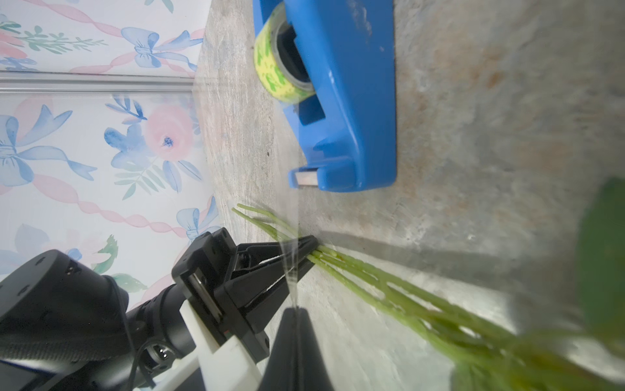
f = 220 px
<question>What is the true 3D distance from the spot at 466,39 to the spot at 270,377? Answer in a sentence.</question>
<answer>I'd say 13.0 cm.</answer>
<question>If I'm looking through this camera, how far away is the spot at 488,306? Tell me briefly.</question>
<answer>Estimated at 9.6 cm.</answer>
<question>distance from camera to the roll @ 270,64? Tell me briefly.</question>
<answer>Maybe 10.1 cm.</answer>
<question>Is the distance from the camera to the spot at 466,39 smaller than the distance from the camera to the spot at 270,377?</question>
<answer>no</answer>
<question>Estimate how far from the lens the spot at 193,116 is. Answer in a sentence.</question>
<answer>The spot at 193,116 sits about 63.0 cm away.</answer>
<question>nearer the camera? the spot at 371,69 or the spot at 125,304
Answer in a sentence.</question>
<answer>Pretty sure it's the spot at 371,69.</answer>
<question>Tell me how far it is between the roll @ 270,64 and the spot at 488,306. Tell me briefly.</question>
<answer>About 14.0 cm.</answer>
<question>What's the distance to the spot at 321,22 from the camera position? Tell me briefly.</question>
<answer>9.0 cm, roughly.</answer>
